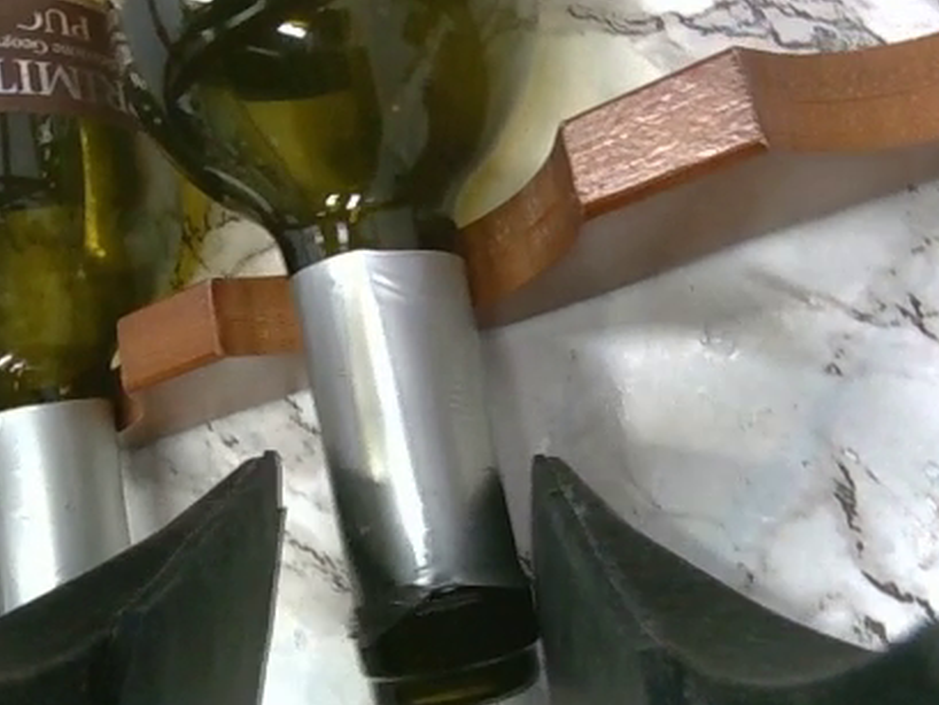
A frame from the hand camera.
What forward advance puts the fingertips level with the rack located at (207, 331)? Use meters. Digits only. 0.027
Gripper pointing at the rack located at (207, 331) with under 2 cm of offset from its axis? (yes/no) no
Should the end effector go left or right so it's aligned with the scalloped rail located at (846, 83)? right
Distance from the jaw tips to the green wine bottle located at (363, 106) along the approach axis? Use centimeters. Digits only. 3.7
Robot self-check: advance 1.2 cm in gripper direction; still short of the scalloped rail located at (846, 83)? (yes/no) yes
